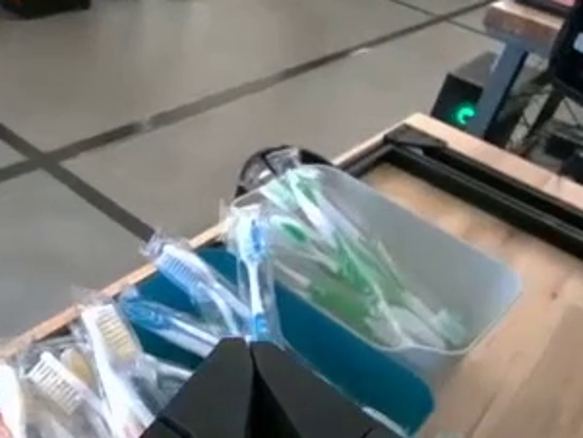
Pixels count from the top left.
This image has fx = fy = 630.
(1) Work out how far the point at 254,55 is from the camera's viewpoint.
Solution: 3.48 m
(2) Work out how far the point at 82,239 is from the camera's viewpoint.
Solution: 1.86 m
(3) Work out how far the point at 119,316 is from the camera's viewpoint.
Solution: 0.30 m
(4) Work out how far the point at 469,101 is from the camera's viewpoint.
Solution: 2.22 m
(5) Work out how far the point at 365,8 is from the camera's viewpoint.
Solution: 4.84 m
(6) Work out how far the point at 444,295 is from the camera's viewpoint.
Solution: 0.52 m
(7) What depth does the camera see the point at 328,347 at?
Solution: 0.42 m
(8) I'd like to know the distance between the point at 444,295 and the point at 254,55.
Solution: 3.12 m
